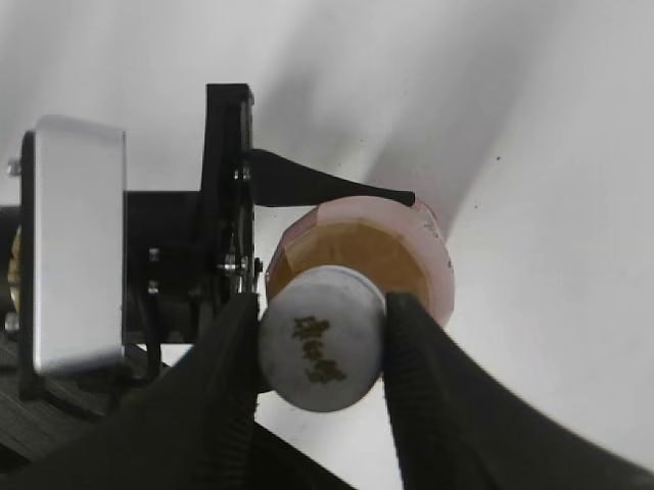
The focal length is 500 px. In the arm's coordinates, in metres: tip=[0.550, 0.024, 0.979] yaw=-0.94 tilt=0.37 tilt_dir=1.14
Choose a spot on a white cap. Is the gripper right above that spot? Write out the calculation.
White cap: pixel (322, 339)
Going straight down, the gripper lands at: (324, 331)
Gap right in the image ≈ 0.002 m
Gap up in the image ≈ 0.003 m
Image right, in the arm's axes = (cos(yaw), sin(yaw)) = (cos(-0.94), sin(-0.94)) = (0.590, -0.808)
Image up, in the arm's axes = (-sin(yaw), cos(yaw)) = (0.808, 0.590)
Move = gap right × image right + gap up × image up = 0.002 × (0.590, -0.808) + 0.003 × (0.808, 0.590) = (0.004, 0.000) m
Goal = tip + move = (0.550, 0.024) + (0.004, 0.000) = (0.554, 0.024) m
Distance to move = √(0.004² + 0.000²) = 0.004 m
Lined up (within 0.02 m)? 0.004 < 0.02, so yes
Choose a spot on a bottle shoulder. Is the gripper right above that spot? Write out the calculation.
Bottle shoulder: pixel (408, 251)
Going straight down, the gripper lands at: (324, 331)
Gap right in the image ≈ 0.020 m
Gap up in the image ≈ 0.015 m
Image right, in the arm's axes = (cos(yaw), sin(yaw)) = (cos(-0.94), sin(-0.94)) = (0.590, -0.808)
Image up, in the arm's axes = (-sin(yaw), cos(yaw)) = (0.808, 0.590)
Move = gap right × image right + gap up × image up = 0.020 × (0.590, -0.808) + 0.015 × (0.808, 0.590) = (0.024, -0.007) m
Goal = tip + move = (0.550, 0.024) + (0.024, -0.007) = (0.574, 0.017) m
Distance to move = √(0.024² + (-0.007)²) = 0.025 m
Lined up (within 0.02 m)? 0.025 ≥ 0.02, so no
